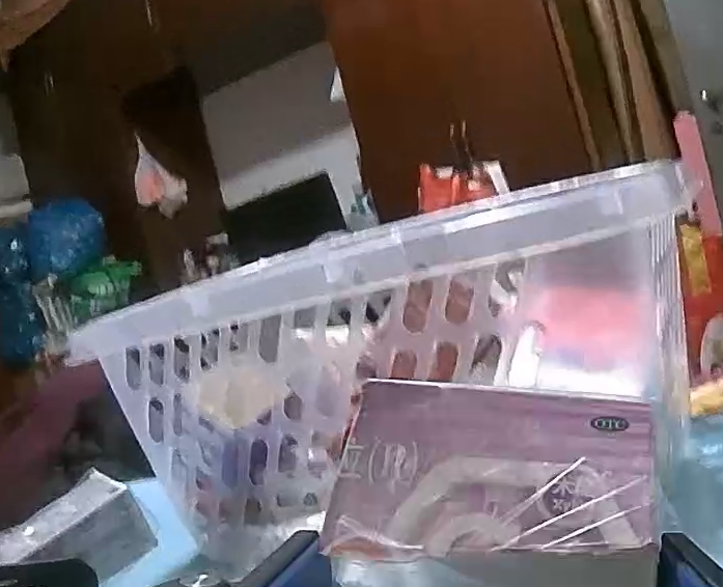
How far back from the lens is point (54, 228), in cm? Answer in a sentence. Point (54, 228) has a depth from the camera of 322 cm.
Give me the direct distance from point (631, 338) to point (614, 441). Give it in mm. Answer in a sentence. distance from point (631, 338) to point (614, 441) is roughly 136 mm
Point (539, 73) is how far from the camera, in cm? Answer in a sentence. From where the picture was taken, point (539, 73) is about 232 cm away.
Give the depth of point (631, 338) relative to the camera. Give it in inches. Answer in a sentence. From the lens, point (631, 338) is about 10 in away.
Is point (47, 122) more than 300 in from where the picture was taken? No
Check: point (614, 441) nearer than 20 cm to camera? Yes
